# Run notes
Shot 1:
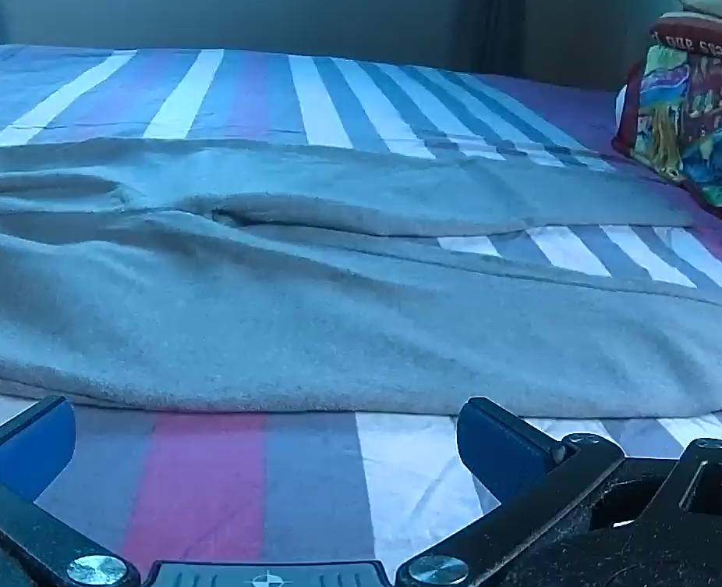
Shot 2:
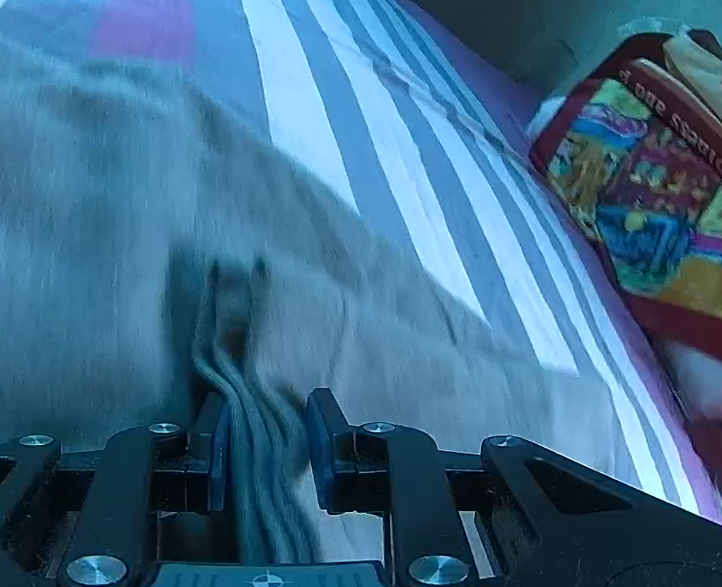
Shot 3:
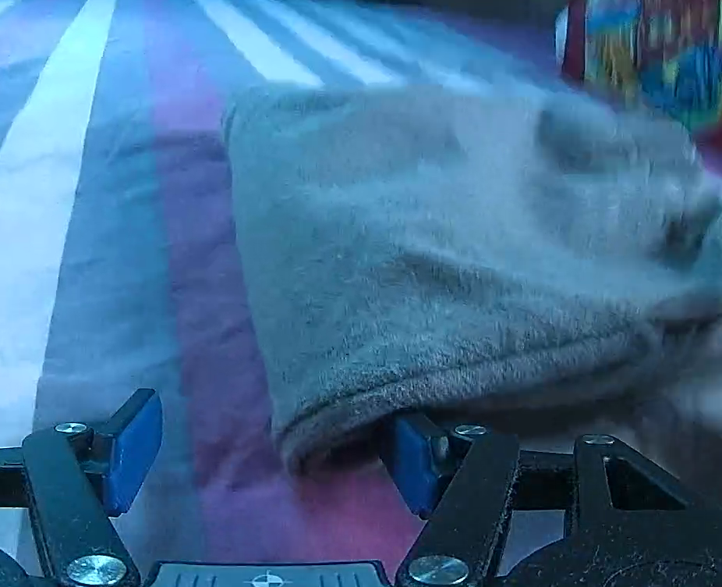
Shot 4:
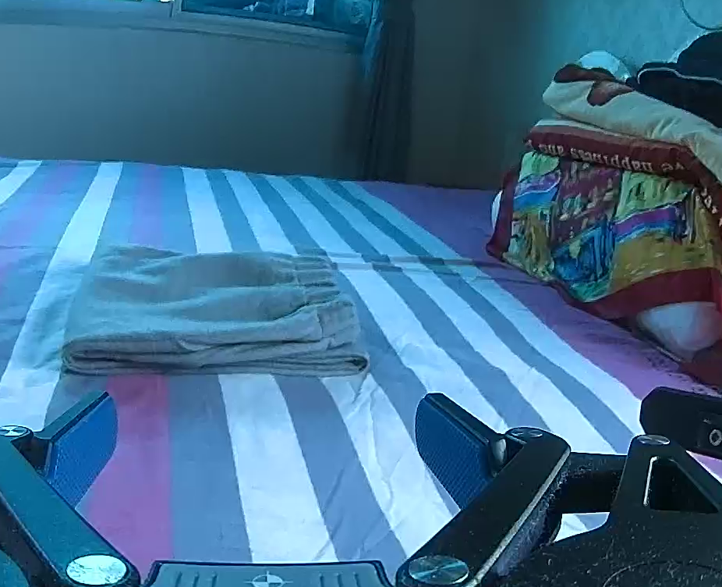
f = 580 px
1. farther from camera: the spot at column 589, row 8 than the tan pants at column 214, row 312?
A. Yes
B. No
A. Yes
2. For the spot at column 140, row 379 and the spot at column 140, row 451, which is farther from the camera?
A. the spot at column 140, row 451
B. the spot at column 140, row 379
B. the spot at column 140, row 379
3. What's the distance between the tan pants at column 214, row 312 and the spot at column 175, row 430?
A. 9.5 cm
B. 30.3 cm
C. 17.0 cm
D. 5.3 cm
C. 17.0 cm
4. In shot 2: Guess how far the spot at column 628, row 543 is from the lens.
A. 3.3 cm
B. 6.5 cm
B. 6.5 cm
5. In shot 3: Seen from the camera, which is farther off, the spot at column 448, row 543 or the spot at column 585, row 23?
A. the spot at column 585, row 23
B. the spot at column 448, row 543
A. the spot at column 585, row 23
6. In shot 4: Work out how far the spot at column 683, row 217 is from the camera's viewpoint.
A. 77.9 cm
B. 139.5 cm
A. 77.9 cm
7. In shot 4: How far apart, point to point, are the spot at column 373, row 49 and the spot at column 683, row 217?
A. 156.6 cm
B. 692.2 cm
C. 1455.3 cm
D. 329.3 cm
A. 156.6 cm
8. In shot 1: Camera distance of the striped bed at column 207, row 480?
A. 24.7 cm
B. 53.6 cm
A. 24.7 cm
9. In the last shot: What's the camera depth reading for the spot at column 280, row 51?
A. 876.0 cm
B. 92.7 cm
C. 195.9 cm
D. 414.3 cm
C. 195.9 cm
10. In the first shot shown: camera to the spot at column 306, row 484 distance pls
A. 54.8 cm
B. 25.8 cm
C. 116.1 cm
B. 25.8 cm
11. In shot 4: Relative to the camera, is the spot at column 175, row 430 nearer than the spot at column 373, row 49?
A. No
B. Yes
B. Yes
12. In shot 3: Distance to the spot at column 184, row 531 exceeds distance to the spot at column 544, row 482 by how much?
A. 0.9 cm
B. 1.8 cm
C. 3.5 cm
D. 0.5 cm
C. 3.5 cm
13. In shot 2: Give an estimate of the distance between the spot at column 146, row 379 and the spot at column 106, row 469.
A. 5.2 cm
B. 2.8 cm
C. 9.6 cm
A. 5.2 cm
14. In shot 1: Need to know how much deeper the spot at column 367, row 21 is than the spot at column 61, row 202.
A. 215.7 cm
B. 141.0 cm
B. 141.0 cm
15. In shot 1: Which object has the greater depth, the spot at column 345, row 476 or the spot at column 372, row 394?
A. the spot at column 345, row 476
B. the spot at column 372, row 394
B. the spot at column 372, row 394
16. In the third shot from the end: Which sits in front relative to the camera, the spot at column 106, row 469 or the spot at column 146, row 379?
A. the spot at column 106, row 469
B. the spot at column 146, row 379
A. the spot at column 106, row 469
